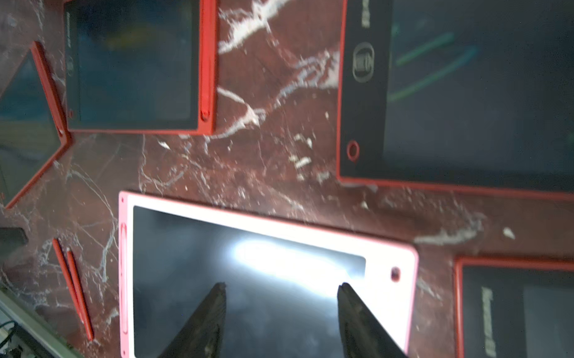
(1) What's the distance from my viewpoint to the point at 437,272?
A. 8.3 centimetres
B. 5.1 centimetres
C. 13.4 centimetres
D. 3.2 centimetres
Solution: C. 13.4 centimetres
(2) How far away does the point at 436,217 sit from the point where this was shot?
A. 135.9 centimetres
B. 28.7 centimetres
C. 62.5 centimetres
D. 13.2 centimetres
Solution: D. 13.2 centimetres
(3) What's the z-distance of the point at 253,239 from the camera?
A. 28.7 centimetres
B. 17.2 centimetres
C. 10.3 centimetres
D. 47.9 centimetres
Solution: B. 17.2 centimetres
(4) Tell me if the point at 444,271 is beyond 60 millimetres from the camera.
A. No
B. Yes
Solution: B. Yes
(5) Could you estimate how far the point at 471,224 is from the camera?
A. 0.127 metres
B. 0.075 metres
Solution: A. 0.127 metres
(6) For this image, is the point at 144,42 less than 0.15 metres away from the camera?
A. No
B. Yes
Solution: A. No
